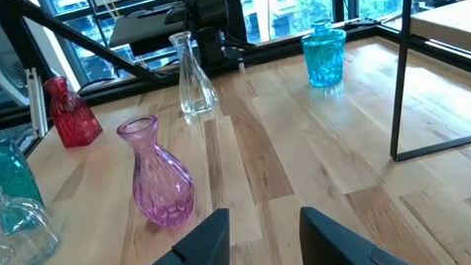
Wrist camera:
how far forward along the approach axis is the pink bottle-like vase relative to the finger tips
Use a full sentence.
Moving straight along its axis, the tool tip reaches the level of the pink bottle-like vase after 18.5 cm.
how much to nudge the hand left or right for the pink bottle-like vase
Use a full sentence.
Seen from the wrist camera, the pink bottle-like vase is offset from the fingertips by 8.3 cm left.
